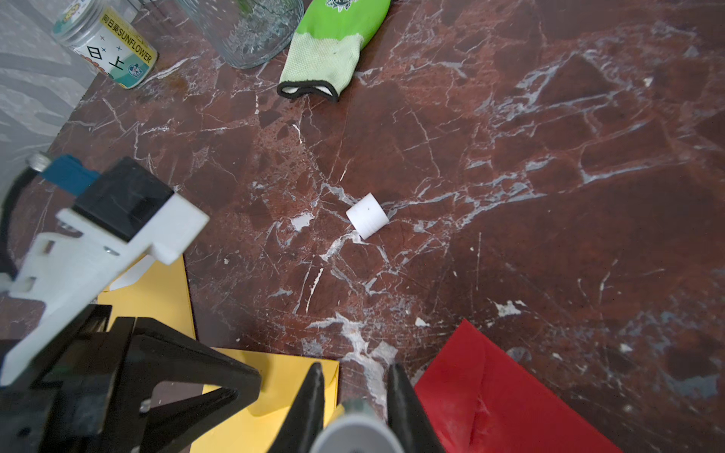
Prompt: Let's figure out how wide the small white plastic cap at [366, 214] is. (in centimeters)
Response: About 2.2 cm

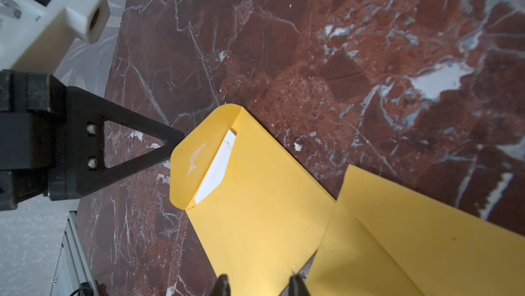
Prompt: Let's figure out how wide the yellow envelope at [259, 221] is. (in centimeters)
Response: About 12.7 cm

